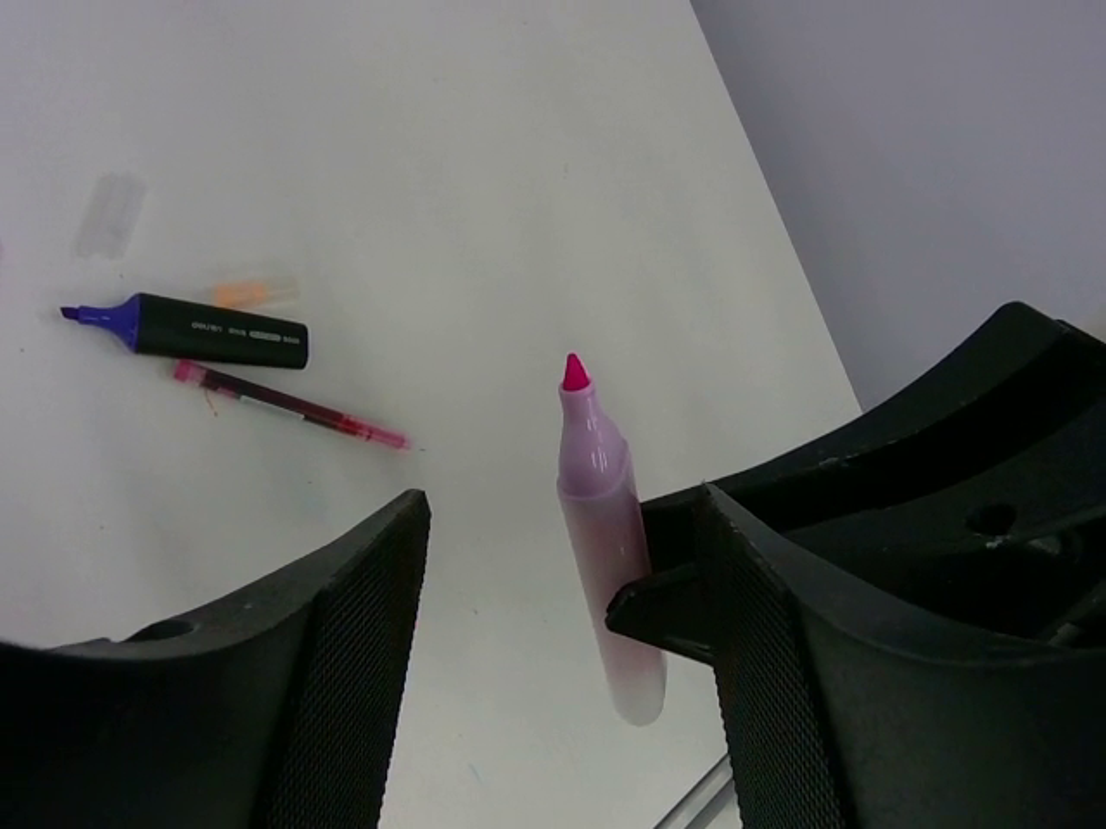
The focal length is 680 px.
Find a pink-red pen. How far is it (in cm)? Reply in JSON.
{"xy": [232, 387], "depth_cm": 30.8}
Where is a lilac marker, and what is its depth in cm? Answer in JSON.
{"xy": [597, 491], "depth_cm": 13.9}
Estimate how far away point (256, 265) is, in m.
0.339
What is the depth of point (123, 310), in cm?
28.4
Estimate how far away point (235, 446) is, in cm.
30.9
